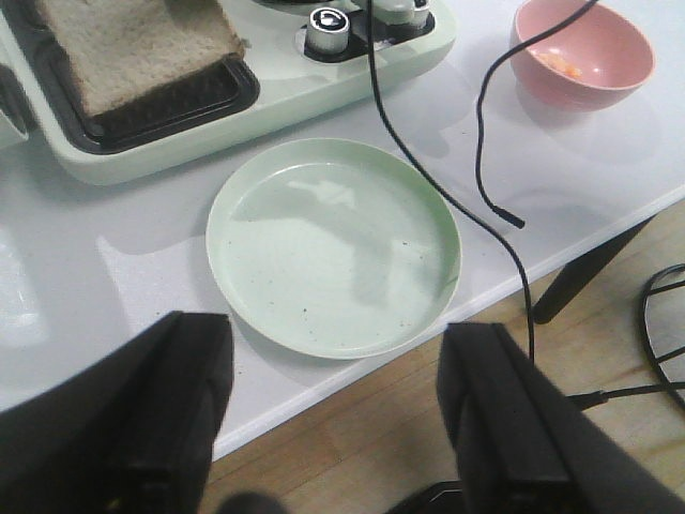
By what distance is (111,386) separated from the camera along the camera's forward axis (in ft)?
0.265

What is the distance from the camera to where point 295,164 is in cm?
42.2

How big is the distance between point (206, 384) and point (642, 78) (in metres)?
0.517

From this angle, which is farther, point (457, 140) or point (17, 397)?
point (457, 140)

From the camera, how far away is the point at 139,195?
15.50 inches

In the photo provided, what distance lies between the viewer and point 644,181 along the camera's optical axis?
48.5 centimetres

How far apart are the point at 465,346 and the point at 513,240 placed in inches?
13.56

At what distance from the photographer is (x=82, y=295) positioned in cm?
34.9

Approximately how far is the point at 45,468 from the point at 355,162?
38.1 centimetres

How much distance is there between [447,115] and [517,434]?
0.445 m

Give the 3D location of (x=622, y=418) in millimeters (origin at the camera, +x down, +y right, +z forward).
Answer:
(427, 645, 1223)

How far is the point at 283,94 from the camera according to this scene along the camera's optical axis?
1.283 feet

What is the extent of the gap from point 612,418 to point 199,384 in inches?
53.53

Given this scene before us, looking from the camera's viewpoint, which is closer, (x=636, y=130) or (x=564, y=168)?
(x=564, y=168)

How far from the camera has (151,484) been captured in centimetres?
7.4

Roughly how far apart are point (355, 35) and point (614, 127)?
276 millimetres

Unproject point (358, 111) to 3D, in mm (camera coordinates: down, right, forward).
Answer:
(-110, 13, 476)

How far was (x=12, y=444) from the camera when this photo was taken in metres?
0.066

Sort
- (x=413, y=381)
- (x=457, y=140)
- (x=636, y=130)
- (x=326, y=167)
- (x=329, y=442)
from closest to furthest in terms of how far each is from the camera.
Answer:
(x=326, y=167) < (x=457, y=140) < (x=636, y=130) < (x=329, y=442) < (x=413, y=381)

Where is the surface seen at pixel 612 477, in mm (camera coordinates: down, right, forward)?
(32, 35, 70)

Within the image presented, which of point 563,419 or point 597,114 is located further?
point 597,114

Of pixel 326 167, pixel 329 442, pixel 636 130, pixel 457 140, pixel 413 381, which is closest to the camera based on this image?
pixel 326 167

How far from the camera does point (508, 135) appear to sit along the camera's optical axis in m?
0.492
